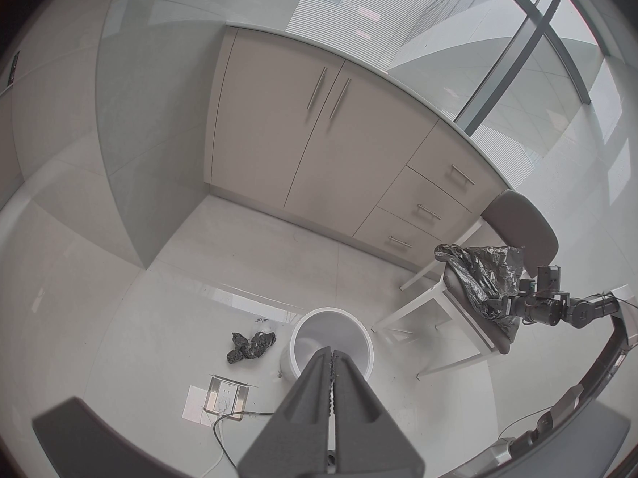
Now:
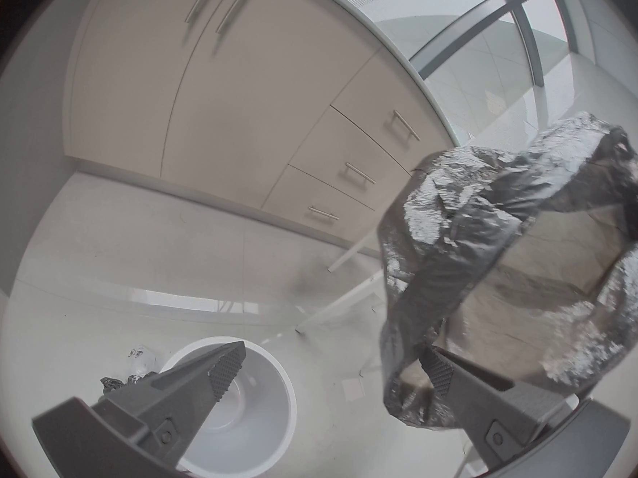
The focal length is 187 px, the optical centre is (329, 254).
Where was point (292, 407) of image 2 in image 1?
[371, 361]
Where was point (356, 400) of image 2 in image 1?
[410, 398]
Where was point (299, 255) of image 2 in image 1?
[378, 274]
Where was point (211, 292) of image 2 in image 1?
[314, 291]
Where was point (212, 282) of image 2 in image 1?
[315, 285]
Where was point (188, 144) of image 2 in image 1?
[307, 189]
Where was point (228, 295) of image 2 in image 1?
[326, 296]
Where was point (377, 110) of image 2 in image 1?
[439, 165]
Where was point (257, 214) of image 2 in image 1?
[348, 240]
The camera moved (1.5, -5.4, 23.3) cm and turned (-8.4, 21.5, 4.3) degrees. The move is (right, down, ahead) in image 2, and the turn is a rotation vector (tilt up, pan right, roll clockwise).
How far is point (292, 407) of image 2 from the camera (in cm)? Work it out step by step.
In image 1: (371, 361)
Lens distortion: too large to triangulate
Depth ≈ 26.5 cm
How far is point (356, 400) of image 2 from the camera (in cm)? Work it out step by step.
In image 1: (410, 398)
Lens distortion: too large to triangulate
Depth ≈ 60.1 cm
